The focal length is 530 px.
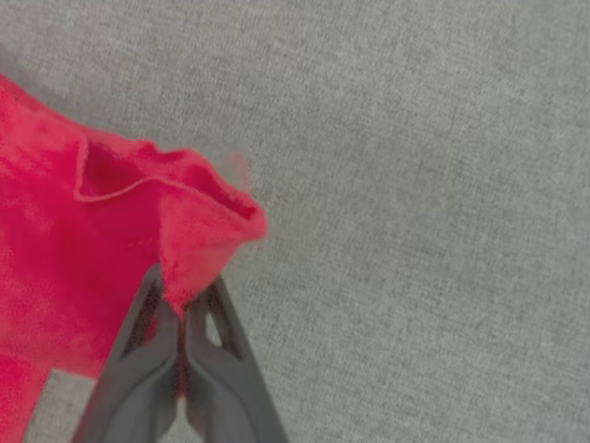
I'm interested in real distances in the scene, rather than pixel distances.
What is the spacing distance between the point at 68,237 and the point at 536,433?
6.11 inches

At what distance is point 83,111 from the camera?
0.151m

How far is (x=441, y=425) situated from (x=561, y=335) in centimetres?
4.9

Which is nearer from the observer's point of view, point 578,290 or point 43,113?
point 43,113

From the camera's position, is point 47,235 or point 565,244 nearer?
point 47,235

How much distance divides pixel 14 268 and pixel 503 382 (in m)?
0.152

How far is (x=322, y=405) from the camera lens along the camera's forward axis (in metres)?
0.167

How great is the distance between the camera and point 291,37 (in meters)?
0.173

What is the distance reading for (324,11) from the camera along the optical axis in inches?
7.00

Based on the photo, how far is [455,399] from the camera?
0.587ft

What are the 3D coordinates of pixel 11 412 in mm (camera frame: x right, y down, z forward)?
(-79, 55, 141)

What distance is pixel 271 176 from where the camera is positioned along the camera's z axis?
166 millimetres

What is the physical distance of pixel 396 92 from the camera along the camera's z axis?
0.595 ft

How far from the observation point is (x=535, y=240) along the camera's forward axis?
0.625 ft

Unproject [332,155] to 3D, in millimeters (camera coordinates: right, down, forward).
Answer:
(11, -21, 172)

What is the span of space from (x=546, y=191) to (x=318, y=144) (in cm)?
7.8

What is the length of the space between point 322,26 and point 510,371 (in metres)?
0.124

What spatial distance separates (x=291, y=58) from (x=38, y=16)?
82 mm

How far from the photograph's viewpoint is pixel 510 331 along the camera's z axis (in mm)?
186

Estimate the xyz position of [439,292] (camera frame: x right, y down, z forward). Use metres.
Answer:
(0.043, 0.021, 0.179)
